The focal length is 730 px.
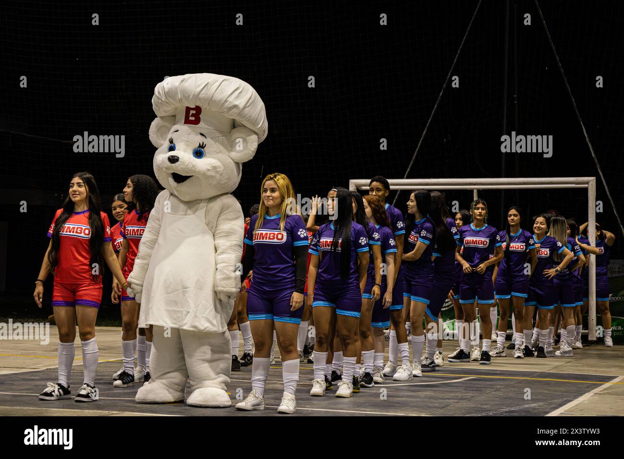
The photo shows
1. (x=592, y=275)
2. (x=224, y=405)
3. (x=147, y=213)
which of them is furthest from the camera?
(x=592, y=275)

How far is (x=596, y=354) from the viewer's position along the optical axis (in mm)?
11312

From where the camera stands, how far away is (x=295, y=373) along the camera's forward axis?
5.93 metres

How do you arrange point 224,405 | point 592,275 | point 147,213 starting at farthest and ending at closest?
point 592,275
point 147,213
point 224,405

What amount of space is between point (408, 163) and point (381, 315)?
936 cm

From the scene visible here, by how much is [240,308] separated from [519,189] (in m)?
6.23

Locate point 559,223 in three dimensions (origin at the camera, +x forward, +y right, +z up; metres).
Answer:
(11.10, 3.78, 0.10)

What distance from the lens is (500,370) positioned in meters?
9.07

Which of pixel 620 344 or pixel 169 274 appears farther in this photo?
pixel 620 344

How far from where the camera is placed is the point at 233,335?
9117mm

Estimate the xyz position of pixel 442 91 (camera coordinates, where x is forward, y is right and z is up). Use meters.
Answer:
(12.70, 2.28, 2.40)

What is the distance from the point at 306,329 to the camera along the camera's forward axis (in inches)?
385

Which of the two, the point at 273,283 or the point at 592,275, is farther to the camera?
the point at 592,275

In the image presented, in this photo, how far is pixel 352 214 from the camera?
22.7 feet

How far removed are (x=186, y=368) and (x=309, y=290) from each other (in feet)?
4.24

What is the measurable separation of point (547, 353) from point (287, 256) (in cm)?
675

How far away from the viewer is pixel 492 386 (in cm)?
756

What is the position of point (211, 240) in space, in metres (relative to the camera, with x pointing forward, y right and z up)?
(6.23, -0.86, -0.09)

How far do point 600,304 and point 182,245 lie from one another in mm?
9032

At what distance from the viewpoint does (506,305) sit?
34.7ft

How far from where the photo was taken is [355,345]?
22.6 ft

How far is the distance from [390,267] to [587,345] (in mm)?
6941
